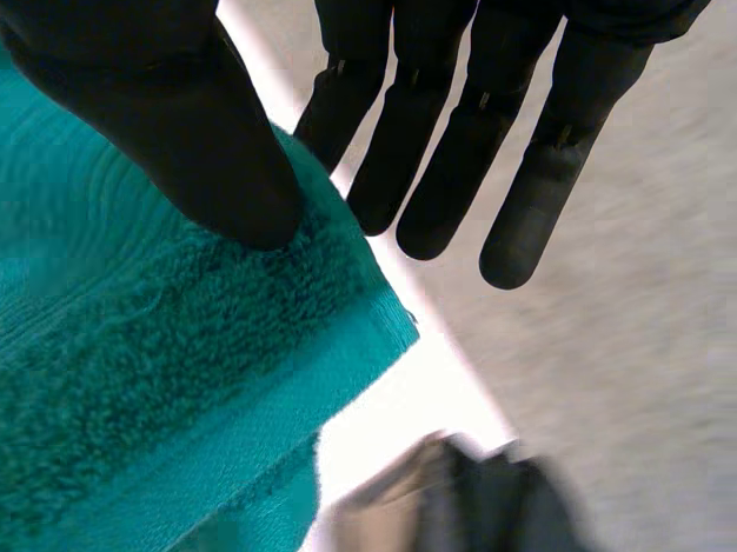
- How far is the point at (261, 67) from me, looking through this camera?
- I'd estimate 661 mm.
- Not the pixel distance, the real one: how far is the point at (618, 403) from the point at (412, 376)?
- Roughly 265 mm.
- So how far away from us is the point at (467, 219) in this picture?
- 599 mm from the camera.
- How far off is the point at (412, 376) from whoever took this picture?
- Looks like 519 mm.
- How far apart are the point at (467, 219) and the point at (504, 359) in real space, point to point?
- Around 190 mm.
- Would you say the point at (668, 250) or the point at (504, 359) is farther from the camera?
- the point at (504, 359)
